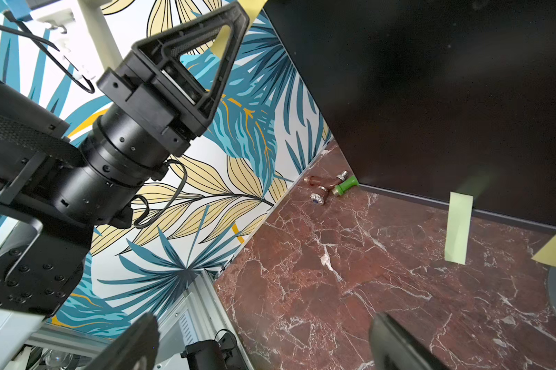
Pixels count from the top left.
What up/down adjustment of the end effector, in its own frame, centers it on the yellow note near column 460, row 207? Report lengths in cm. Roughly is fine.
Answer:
Down 4 cm.
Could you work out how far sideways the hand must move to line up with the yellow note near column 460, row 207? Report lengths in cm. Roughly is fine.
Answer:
Right 22 cm.
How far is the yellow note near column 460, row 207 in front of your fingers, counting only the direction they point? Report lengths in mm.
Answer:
161 mm.
